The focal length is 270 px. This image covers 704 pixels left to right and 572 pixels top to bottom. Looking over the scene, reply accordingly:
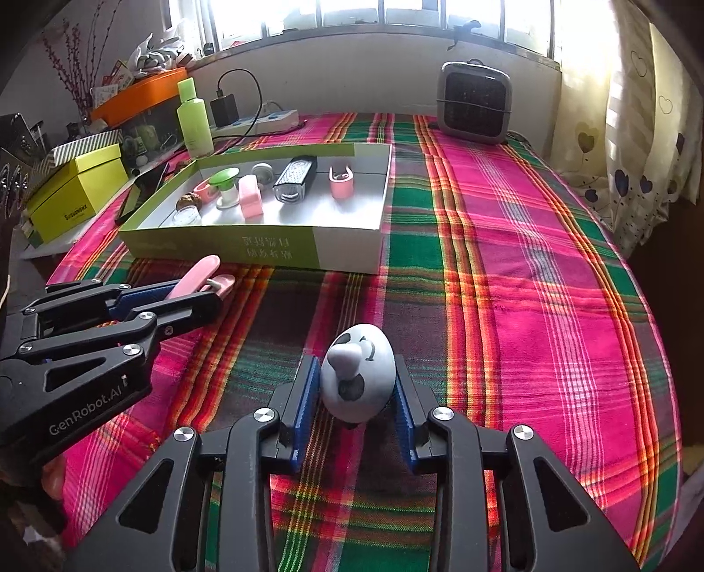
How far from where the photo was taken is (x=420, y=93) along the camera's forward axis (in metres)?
0.472

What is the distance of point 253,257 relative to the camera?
0.178 m

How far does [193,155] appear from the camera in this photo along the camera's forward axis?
369mm

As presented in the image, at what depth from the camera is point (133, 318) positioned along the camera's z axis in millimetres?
93

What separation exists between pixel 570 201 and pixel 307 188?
31.3cm

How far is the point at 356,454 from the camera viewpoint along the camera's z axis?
0.104m

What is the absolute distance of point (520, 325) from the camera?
0.453 ft

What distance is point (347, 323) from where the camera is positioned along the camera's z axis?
0.150 m

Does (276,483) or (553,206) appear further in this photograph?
(553,206)

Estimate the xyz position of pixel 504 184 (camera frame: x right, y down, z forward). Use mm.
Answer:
(174, -125, 250)

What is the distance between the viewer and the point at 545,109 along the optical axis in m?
0.410

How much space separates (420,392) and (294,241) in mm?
114

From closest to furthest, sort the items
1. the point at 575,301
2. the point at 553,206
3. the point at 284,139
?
the point at 575,301 → the point at 553,206 → the point at 284,139

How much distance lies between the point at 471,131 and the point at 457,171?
0.150 metres

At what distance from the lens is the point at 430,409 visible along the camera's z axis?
8.1cm

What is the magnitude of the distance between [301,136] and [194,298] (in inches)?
14.53

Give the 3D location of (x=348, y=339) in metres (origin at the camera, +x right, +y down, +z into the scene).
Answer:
(0.000, 0.018, 0.114)

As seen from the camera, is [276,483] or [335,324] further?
[335,324]

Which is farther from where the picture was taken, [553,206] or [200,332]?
[553,206]

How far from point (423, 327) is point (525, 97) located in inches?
26.37

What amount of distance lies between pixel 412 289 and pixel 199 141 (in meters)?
0.435

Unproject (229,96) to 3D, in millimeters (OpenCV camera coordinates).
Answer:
(-246, -406, 399)

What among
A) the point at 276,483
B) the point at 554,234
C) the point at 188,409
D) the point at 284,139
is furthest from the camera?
the point at 284,139
